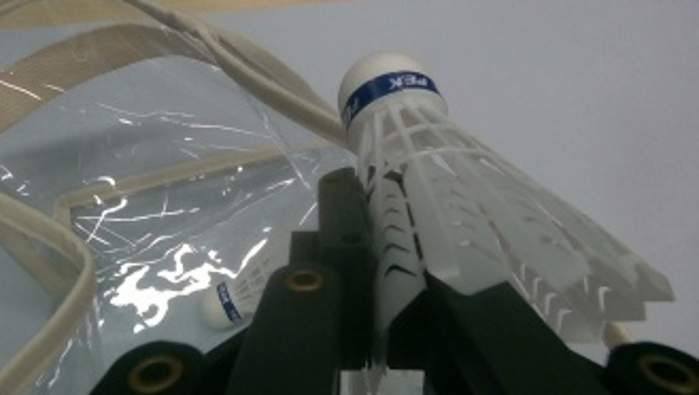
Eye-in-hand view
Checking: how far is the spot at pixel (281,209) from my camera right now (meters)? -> In camera coordinates, the spot at pixel (281,209) has a depth of 0.33 meters.
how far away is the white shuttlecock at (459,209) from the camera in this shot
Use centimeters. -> From the lens, the white shuttlecock at (459,209) is about 9 centimeters away.
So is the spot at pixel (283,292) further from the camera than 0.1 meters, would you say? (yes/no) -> no
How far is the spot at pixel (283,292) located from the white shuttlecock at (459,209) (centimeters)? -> The white shuttlecock at (459,209) lies at a distance from the spot at pixel (283,292) of about 4 centimeters.
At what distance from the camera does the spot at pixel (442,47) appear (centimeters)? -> The distance from the camera to the spot at pixel (442,47) is 42 centimeters.
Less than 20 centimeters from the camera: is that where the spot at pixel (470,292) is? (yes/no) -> yes
